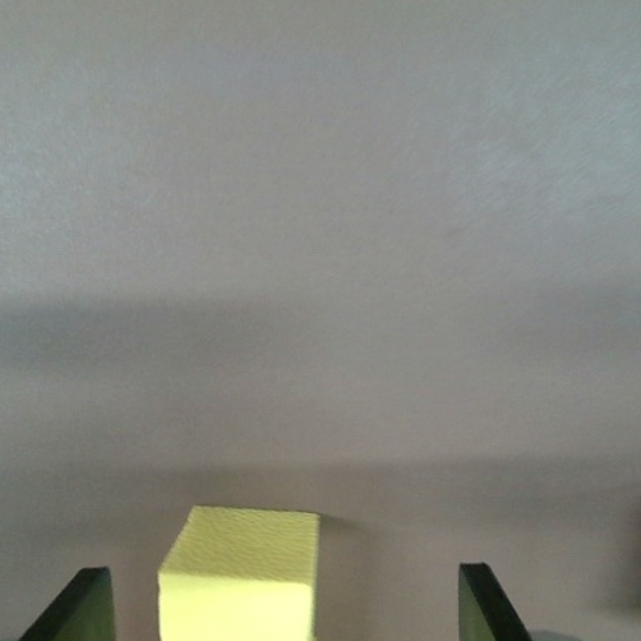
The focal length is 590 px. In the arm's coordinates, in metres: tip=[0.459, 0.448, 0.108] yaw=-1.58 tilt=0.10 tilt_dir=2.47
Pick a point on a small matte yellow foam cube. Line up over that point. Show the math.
Small matte yellow foam cube: at (237, 576)
Spot straight below the gripper: (316, 441)
Error right in the image ≈ -0.025 m
Error up in the image ≈ -0.028 m
Image right, in the arm's axes = (cos(yaw), sin(yaw)) = (cos(-1.58), sin(-1.58)) = (-0.009, -1.000)
Image up, in the arm's axes = (-sin(yaw), cos(yaw)) = (1.000, -0.009)
Move = error right · image right + error up · image up = -0.025 · (-0.009, -1.000) + (-0.028) · (1.000, -0.009) = (-0.028, 0.025) m
Target = tip + move = (0.459, 0.448) + (-0.028, 0.025) = (0.431, 0.473) m
Length of the move = √((-0.028)² + 0.025²) = 0.038 m
Lined up before the move (within 0.02 m)? 0.038 ≥ 0.02, so no
